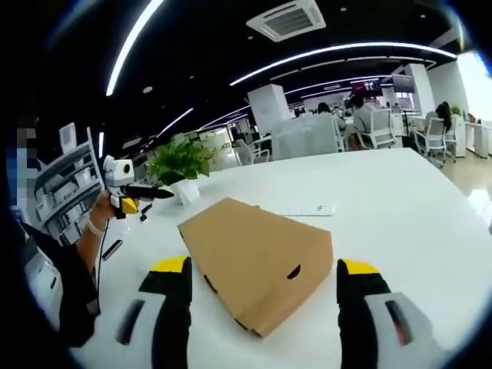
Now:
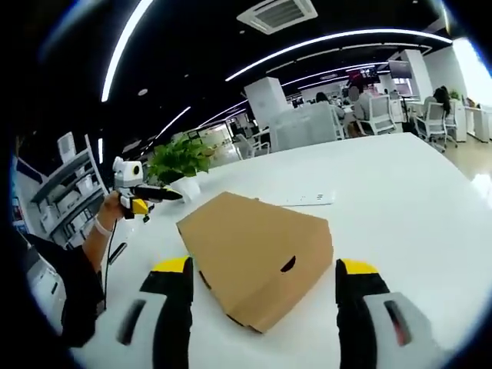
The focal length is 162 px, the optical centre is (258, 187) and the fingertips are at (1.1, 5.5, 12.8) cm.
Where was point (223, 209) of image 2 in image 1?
[225, 216]
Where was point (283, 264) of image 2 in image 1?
[289, 271]
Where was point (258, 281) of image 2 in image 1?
[265, 287]
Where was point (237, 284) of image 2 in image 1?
[244, 289]
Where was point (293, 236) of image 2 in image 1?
[296, 246]
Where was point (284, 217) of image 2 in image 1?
[287, 228]
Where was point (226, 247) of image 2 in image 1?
[231, 253]
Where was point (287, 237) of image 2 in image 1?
[290, 247]
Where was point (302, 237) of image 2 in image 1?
[305, 248]
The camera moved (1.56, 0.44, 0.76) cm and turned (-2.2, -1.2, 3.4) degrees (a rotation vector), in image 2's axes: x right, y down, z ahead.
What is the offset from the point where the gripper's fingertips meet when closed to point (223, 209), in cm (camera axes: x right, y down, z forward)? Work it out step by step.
In image 1: (225, 216)
Lens distortion: small
With the camera's turn undone = (225, 216) rotated by (2.2, 1.2, -3.4) degrees = (230, 211)
Disparity in x = 230 - 223 = 7 px, too small to triangulate
Depth by eye: about 32.6 cm
Right of the camera: about -7.3 cm
Down from the camera: about 4.5 cm
Offset = (right, down, depth) - fingertips = (-7.3, 4.5, 32.6) - (1.1, 5.5, 12.8) = (-8.4, -1.0, 19.8) cm
Would the fingertips close on that exact spot? no
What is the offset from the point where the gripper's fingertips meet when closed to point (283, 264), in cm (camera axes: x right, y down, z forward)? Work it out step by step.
In image 1: (289, 271)
Lens distortion: too large to triangulate
Depth by eye: about 15.1 cm
Right of the camera: about 2.5 cm
Down from the camera: about 7.8 cm
Offset = (right, down, depth) - fingertips = (2.5, 7.8, 15.1) - (1.1, 5.5, 12.8) = (1.4, 2.3, 2.3) cm
Would the fingertips close on that exact spot? no
